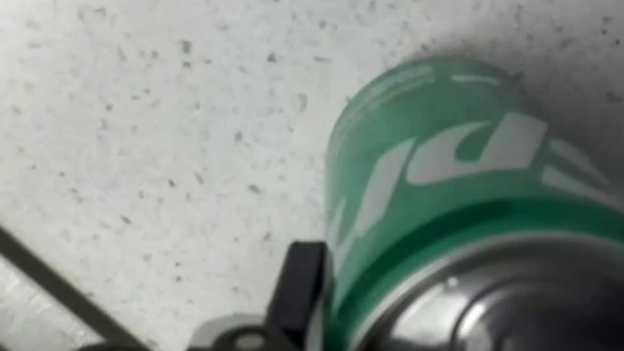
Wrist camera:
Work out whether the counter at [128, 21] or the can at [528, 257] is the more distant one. the counter
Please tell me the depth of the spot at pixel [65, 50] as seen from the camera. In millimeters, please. 211 millimeters
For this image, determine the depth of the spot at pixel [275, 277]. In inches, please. 9 inches
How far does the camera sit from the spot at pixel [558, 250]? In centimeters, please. 12 centimeters
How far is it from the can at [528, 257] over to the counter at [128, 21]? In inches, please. 5 inches
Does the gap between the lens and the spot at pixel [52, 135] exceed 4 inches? yes
